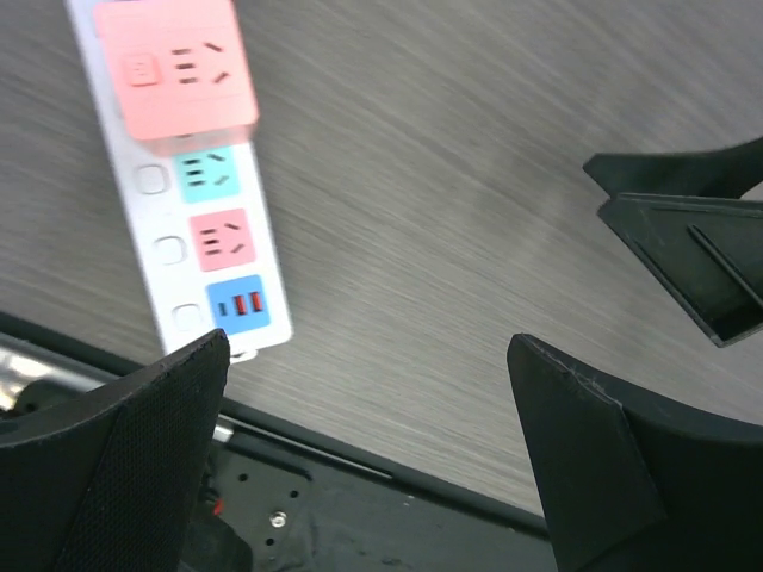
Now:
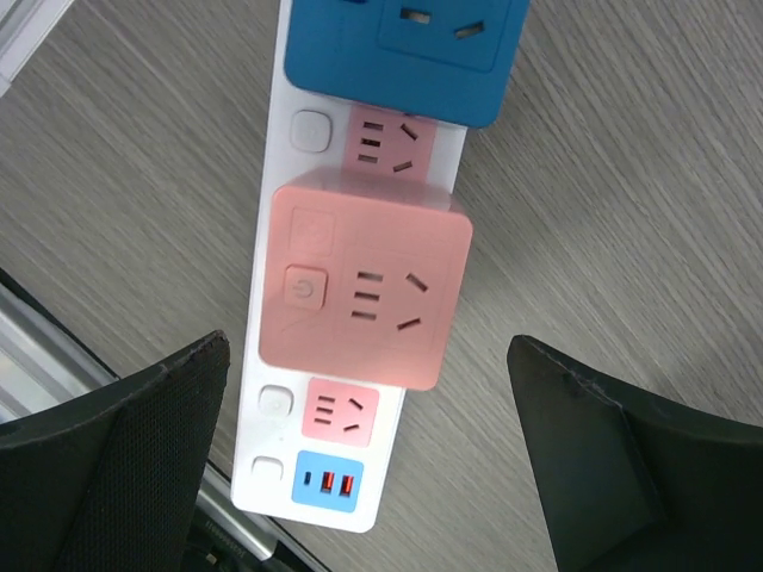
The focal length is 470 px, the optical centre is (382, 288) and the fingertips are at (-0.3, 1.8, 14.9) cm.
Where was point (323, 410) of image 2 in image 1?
[210, 242]
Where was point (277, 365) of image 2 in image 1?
[146, 140]
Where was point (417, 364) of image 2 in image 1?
[241, 103]
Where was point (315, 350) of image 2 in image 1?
[169, 117]
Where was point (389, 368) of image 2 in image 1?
[224, 113]
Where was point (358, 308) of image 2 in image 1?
[182, 76]
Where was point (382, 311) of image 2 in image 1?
[200, 74]
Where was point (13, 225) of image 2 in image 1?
out of view
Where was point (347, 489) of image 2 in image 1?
[258, 304]
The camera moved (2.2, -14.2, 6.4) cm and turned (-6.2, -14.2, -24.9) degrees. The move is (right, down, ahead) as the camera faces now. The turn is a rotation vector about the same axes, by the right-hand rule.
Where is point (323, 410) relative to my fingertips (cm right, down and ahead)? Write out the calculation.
In image 1: (210, 242)
Lens distortion: small
Corrected for the turn = (210, 242) rotated by (6.2, 14.2, 24.9) degrees = (372, 153)
Disparity in y = 153 - 410 = -257 px
Pixels from centre = 153 - 288 = -135 px
Depth = (focal length * move down - pixels from centre * move ahead) / disparity = (470 * (-14.2) - (-135) * 6.4) / (-257) = (-6674 - (-864)) / (-257) = -5810 / (-257) = 22.6 cm
Right of the camera = (x - centre x) * depth / focal length = (323 - 382) * 22.6 / 470 = -2.8 cm
Down from the camera = (y - centre y) * depth / focal length = (410 - 288) * 22.6 / 470 = 5.9 cm
From the fingertips = (right, down, depth) - fingertips = (-2.8, 5.9, 22.6) - (-0.3, 1.8, 14.9) = (-2.5, 4.1, 7.7) cm
Is that point where the fingertips would close? no
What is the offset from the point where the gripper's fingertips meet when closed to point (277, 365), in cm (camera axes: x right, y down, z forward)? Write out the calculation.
In image 1: (146, 140)
Lens distortion: small
Corrected for the turn = (146, 140) rotated by (6.2, 14.2, 24.9) degrees = (357, 35)
Disparity in y = 35 - 365 = -330 px
Pixels from centre = 35 - 288 = -253 px
Depth = (focal length * move down - pixels from centre * move ahead) / disparity = (470 * (-14.2) - (-253) * 6.4) / (-330) = (-6674 - (-1619.2)) / (-330) = -5054.8 / (-330) = 15.3 cm
Right of the camera = (x - centre x) * depth / focal length = (277 - 382) * 15.3 / 470 = -3.4 cm
Down from the camera = (y - centre y) * depth / focal length = (365 - 288) * 15.3 / 470 = 2.5 cm
From the fingertips = (right, down, depth) - fingertips = (-3.4, 2.5, 15.3) - (-0.3, 1.8, 14.9) = (-3.1, 0.7, 0.4) cm
Is that point where the fingertips would close? maybe
